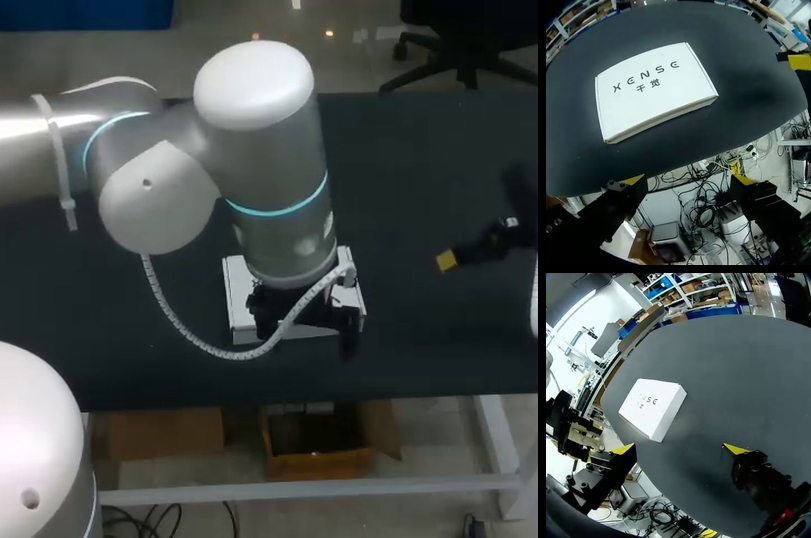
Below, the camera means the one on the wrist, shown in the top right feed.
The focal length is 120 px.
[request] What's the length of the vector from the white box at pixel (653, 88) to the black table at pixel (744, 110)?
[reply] 18.4 cm.
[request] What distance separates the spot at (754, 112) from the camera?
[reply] 21.8 cm.
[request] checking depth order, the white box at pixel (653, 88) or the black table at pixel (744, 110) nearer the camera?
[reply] The white box.
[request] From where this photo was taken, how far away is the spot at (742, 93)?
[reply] 22.2 cm.
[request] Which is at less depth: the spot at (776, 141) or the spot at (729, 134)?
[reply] The spot at (729, 134).
